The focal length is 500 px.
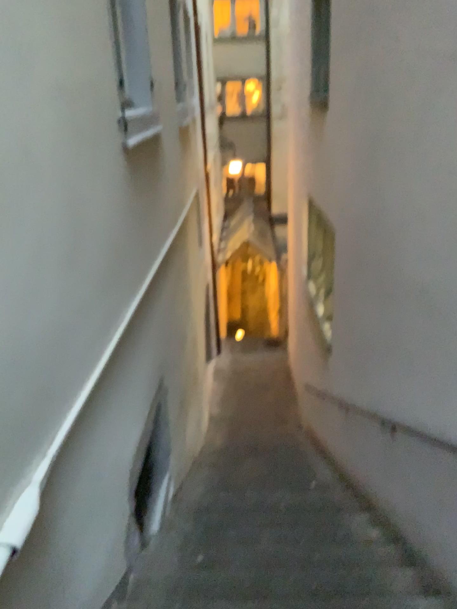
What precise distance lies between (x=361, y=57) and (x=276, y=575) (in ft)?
11.5

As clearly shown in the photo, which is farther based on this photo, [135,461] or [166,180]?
[166,180]

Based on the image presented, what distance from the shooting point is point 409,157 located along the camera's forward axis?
2.73 m

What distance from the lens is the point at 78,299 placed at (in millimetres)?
2150

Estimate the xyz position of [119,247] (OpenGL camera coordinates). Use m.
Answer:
(-0.62, 0.29, -2.89)

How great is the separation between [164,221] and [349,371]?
206cm

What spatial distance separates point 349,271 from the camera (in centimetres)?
436

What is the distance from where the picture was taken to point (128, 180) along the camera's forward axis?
3.21m

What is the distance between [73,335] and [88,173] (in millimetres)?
763

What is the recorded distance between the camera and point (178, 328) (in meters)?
4.77

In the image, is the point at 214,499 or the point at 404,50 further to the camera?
the point at 214,499

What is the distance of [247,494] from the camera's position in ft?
14.7

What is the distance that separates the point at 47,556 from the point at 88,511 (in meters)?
0.43

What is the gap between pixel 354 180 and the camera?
4055 millimetres

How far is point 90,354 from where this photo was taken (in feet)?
7.59

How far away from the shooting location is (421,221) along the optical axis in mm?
2572

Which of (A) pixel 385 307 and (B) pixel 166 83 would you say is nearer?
(A) pixel 385 307

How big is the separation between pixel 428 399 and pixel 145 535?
2226 millimetres

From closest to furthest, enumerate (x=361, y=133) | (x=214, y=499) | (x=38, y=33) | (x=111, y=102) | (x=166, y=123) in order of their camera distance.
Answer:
(x=38, y=33) → (x=111, y=102) → (x=361, y=133) → (x=214, y=499) → (x=166, y=123)

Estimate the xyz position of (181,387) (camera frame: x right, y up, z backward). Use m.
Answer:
(-0.44, -0.86, -4.82)

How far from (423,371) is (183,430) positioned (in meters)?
2.94

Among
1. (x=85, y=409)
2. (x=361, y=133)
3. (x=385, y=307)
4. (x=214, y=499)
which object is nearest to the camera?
(x=85, y=409)

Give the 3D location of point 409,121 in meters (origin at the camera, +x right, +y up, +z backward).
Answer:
(0.97, 0.95, -2.70)
